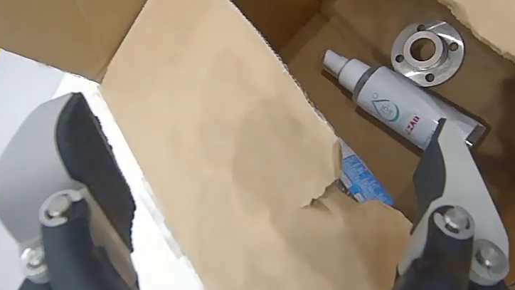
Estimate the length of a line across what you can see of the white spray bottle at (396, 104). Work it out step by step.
Real size ≈ 3.9 cm
Endpoints: (384, 124), (411, 81)
Size in the image = √((411 − 384)² + (124 − 81)²) = 51 px
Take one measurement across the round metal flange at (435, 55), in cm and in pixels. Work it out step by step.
Real size ≈ 5.8 cm
Endpoints: (399, 33), (458, 70)
Size in the image = √((458 − 399)² + (70 − 33)²) = 70 px
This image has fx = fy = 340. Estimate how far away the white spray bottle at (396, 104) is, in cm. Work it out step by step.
Distance from the camera = focal length × real size / size in the image = 340 × 3.9 / 51 = 26.0 cm
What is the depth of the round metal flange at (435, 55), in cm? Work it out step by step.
Distance from the camera = focal length × real size / size in the image = 340 × 5.8 / 70 = 28.2 cm
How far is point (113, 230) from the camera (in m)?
0.091
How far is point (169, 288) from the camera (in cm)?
40.6
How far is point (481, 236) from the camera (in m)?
0.084
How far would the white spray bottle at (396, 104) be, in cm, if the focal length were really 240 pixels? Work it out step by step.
Distance from the camera = focal length × real size / size in the image = 240 × 3.9 / 51 = 18.4 cm
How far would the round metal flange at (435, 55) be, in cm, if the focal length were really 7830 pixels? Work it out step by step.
Distance from the camera = focal length × real size / size in the image = 7830 × 5.8 / 70 = 648.8 cm
